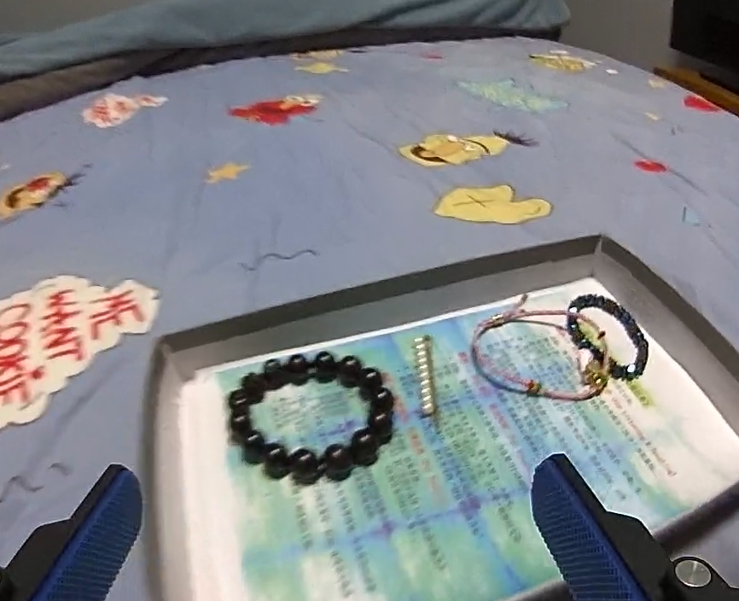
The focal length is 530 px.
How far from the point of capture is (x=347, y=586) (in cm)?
19.2

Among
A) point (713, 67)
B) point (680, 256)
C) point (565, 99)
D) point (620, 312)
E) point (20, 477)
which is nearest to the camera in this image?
point (20, 477)

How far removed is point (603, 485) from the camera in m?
0.22

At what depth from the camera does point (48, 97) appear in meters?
0.84

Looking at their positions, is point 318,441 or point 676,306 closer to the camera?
point 318,441

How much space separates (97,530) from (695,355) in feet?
0.99

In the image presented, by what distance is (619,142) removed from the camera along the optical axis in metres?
0.57

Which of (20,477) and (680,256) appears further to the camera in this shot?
(680,256)

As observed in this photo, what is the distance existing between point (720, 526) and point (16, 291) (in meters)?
0.50

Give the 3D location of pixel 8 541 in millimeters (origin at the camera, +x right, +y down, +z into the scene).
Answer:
(-180, 120, 197)

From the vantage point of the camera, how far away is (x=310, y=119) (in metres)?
0.65

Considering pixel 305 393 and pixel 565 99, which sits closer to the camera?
pixel 305 393

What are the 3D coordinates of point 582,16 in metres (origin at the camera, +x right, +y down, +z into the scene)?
(0.925, -1.219, 1.889)

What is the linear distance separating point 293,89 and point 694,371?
27.73 inches

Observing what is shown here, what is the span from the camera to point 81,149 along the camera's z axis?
61.7cm

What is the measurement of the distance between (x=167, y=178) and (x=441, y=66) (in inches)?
21.72

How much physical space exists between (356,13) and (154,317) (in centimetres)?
93.0

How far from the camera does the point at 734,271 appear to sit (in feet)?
1.15

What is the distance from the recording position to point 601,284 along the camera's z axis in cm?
33.8

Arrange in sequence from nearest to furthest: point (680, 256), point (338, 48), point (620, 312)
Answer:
point (620, 312), point (680, 256), point (338, 48)

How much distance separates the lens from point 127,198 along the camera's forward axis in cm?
49.0

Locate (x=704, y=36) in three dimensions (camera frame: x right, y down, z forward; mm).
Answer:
(1062, -836, 1251)

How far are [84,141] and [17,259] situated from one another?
1.028ft
